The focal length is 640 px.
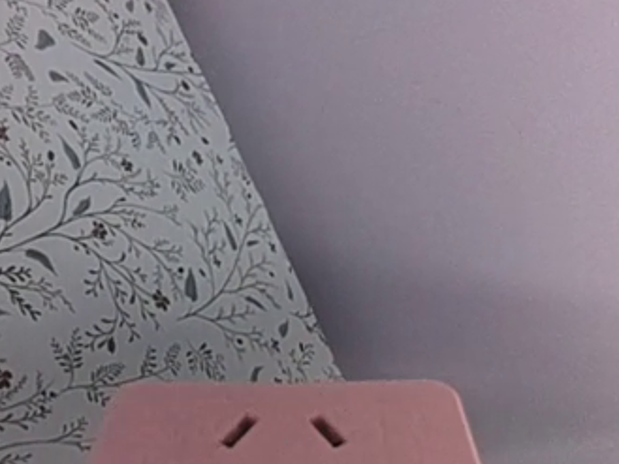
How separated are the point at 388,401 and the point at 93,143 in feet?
1.519

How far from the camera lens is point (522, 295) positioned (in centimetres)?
72.1

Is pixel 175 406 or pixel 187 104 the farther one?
pixel 187 104

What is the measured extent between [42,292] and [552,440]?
0.613 m

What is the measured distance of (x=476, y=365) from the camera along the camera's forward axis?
74.6 cm

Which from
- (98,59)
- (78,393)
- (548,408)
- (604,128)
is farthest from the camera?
(548,408)

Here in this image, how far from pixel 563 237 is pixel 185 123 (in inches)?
17.40

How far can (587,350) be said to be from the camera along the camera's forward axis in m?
0.698

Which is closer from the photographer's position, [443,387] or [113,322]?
[443,387]

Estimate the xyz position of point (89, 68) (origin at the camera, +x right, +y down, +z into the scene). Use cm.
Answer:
(-20.1, -15.2, 55.5)

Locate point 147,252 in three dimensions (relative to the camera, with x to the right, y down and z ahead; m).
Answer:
(-0.132, 0.017, 0.513)

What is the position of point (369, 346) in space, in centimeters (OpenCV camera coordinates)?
(7.6, 14.3, 79.0)

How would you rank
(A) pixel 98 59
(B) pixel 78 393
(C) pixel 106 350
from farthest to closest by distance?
(A) pixel 98 59 > (C) pixel 106 350 > (B) pixel 78 393

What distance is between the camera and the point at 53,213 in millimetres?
434

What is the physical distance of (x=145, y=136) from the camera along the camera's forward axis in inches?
23.18

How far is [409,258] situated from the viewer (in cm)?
76.6

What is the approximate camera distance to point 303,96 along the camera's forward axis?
797 mm

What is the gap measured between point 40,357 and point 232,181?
1.238ft

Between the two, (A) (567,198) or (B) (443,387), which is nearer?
(B) (443,387)

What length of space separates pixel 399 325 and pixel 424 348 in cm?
4.1

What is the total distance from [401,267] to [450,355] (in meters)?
0.123

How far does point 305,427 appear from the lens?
9.4 centimetres

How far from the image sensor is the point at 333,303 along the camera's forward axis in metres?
0.803
